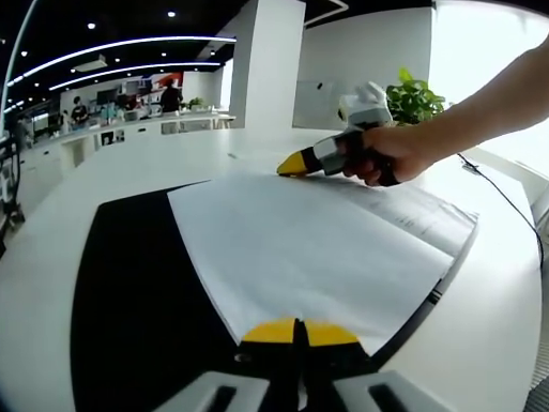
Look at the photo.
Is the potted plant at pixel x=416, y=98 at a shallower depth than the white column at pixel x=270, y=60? yep
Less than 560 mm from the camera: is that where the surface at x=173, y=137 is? nope
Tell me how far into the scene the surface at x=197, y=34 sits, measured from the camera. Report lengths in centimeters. I'd estimate 379 cm.
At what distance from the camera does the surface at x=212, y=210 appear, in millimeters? I'd say 248 mm.
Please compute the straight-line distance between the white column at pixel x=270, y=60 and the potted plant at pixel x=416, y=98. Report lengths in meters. 2.40 m or so.
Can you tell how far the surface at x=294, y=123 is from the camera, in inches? About 146 in.
